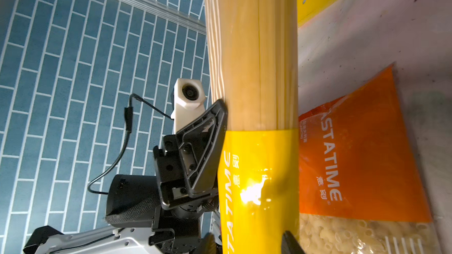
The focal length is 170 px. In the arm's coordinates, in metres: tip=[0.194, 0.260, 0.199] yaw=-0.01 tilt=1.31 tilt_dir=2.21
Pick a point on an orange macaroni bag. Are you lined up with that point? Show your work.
Orange macaroni bag: pixel (369, 242)
Spot straight below the gripper: (402, 232)
Gap right in the picture: about -0.027 m
Gap up in the picture: about -0.009 m
Picture right, in the arm's axes = (cos(yaw), sin(yaw)) = (cos(-0.01), sin(-0.01)) = (1.000, -0.010)
Picture up, in the arm's axes = (-sin(yaw), cos(yaw)) = (0.010, 1.000)
Move = gap right * picture right + gap up * picture up = -0.027 * (1.000, -0.010) + (-0.009) * (0.010, 1.000) = (-0.027, -0.009) m
New position = tip + move = (0.194, 0.260) + (-0.027, -0.009) = (0.167, 0.251) m
Distance to move = sqrt((-0.027)^2 + (-0.009)^2) = 0.028 m
Lined up (within 0.02 m)? 0.028 >= 0.02, so no
